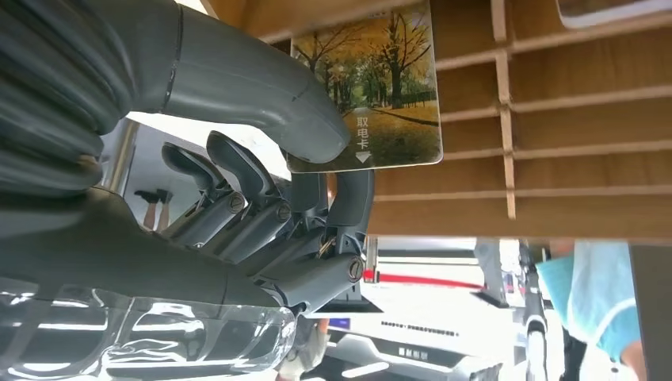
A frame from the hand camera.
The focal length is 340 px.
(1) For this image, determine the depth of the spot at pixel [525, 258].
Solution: about 183.4cm
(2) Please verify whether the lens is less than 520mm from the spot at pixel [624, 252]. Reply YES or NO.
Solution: NO
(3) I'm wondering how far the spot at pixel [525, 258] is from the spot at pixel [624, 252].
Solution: about 126.1cm
